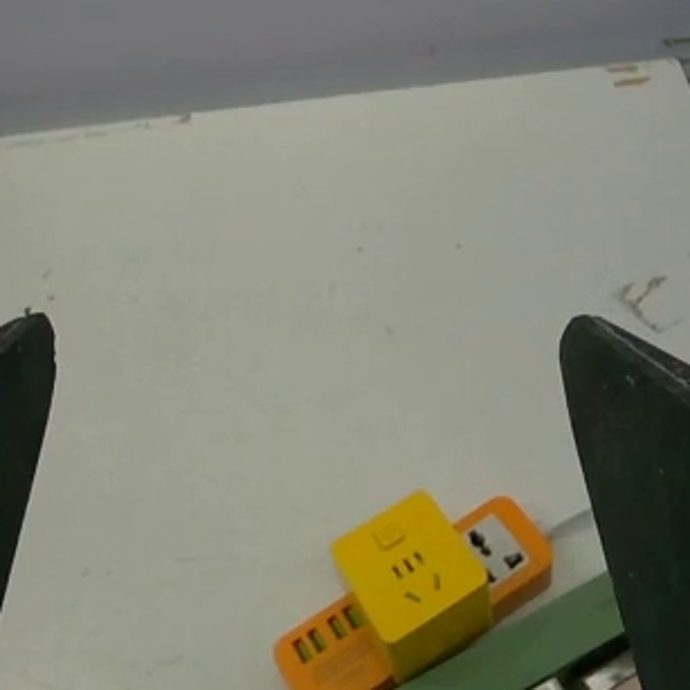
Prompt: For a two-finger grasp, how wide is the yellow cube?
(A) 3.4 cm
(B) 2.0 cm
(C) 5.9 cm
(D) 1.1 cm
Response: C

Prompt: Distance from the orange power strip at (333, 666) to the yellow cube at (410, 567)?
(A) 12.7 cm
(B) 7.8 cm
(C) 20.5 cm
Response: B

